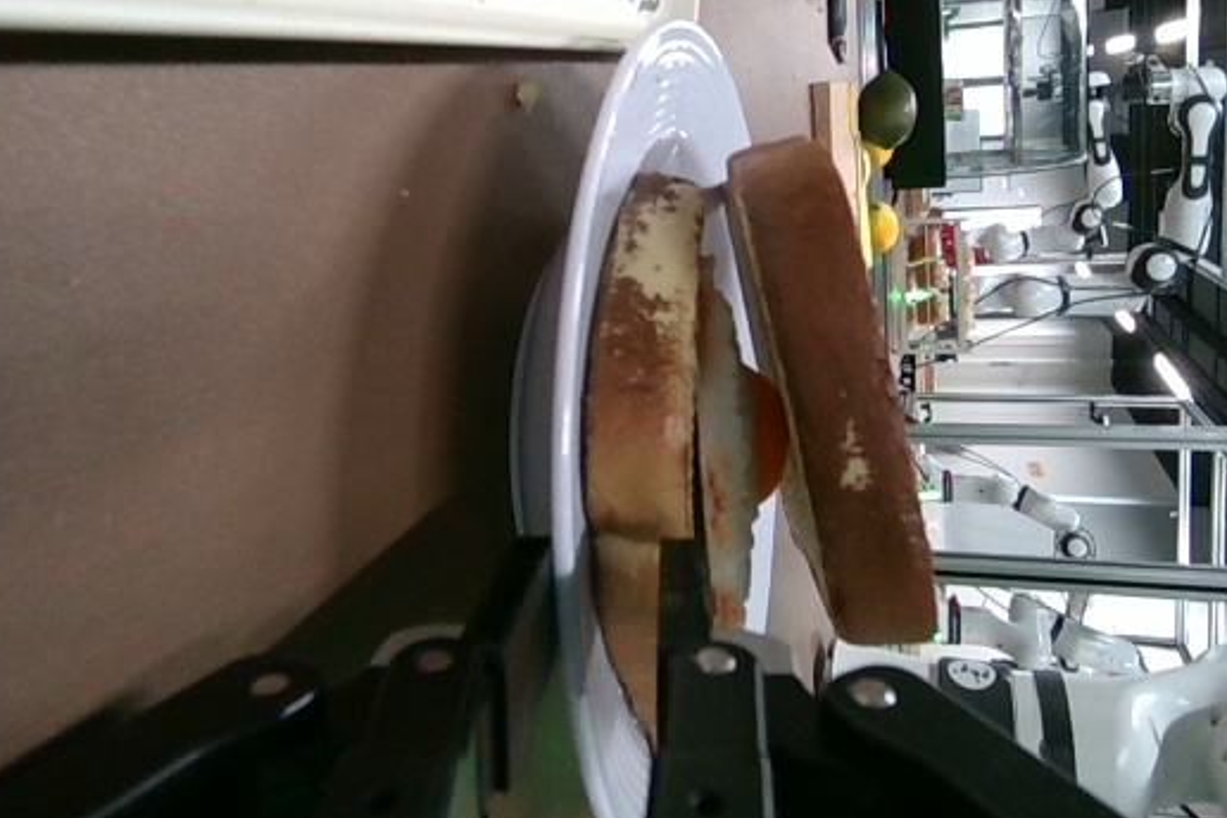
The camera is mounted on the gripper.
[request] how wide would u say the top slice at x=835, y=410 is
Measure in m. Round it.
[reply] 0.02
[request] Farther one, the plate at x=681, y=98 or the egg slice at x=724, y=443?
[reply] plate
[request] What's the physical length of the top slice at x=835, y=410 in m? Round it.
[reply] 0.10
